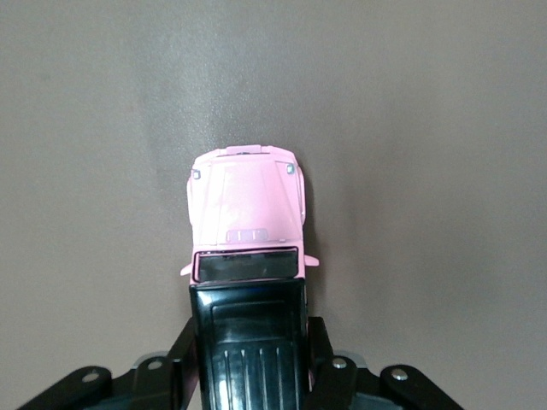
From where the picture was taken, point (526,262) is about 16.7cm away.
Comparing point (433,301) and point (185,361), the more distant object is point (433,301).
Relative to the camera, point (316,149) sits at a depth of 16.3cm.
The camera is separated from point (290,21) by 15.6cm.
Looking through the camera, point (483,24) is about 15.3cm away.
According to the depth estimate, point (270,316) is 12.5cm from the camera.
